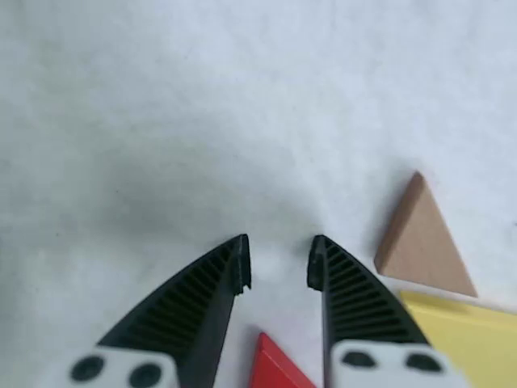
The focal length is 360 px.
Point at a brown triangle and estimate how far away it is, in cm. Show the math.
Location: (417, 252)
Edge pixels: (375, 266), (449, 233)
Size in pixels = √((449 − 375)² + (266 − 233)²) = 81 px
Physical size ≈ 2.4 cm
Depth = focal length × physical size / size in pixels = 360 × 2.4 / 81 = 10.7 cm
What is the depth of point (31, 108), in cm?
10.7
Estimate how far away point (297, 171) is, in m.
0.110
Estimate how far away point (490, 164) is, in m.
0.105
